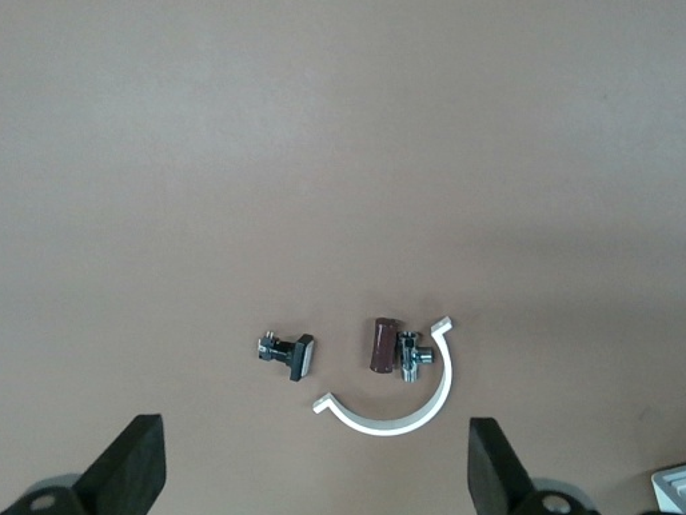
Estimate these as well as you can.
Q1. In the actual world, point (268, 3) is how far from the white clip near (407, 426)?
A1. approx 523mm

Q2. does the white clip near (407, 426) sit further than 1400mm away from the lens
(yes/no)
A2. no

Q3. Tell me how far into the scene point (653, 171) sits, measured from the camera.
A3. Maybe 577mm.

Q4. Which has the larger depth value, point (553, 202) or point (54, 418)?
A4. Probably point (54, 418).

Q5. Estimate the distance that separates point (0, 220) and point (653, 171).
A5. Estimated: 780mm.

